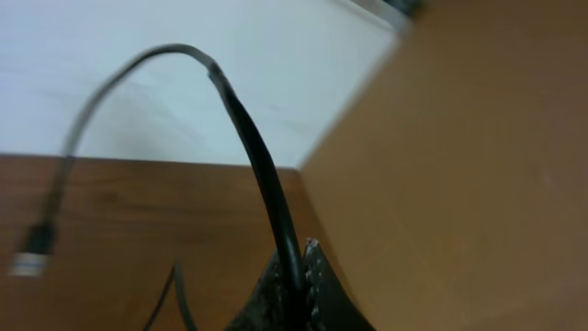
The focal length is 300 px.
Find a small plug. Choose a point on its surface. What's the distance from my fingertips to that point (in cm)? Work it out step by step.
Where the fingertips would meet: pixel (290, 273), depth ≈ 9.5 cm
Small plug: pixel (31, 258), depth ≈ 34.9 cm
Ahead = object depth − fingertip depth = 34.9 − 9.5 = 25.4 cm
Right of the fingertips ≈ -30.7 cm
Down from the fingertips ≈ 7.7 cm
Total distance = √(ahead² + right² + down²) = √(25.4² + (-30.7)² + 7.7²) = 40.6 cm
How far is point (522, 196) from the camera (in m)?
0.348
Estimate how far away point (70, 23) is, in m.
0.311
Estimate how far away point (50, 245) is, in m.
0.367
